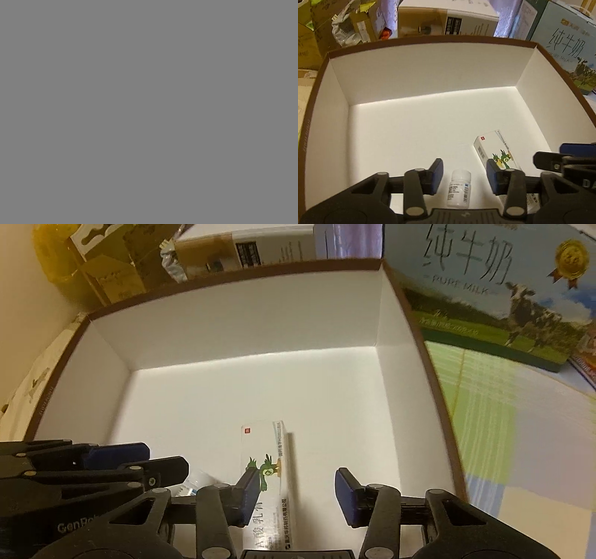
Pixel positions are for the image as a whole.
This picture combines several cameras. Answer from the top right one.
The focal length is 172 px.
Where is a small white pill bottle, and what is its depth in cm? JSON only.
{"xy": [459, 189], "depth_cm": 19.9}
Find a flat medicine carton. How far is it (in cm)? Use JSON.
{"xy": [497, 152], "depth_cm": 23.2}
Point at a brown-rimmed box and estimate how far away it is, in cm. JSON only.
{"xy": [433, 73], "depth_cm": 26.2}
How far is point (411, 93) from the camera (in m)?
0.283
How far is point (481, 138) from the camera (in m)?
0.241
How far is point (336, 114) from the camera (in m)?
0.189
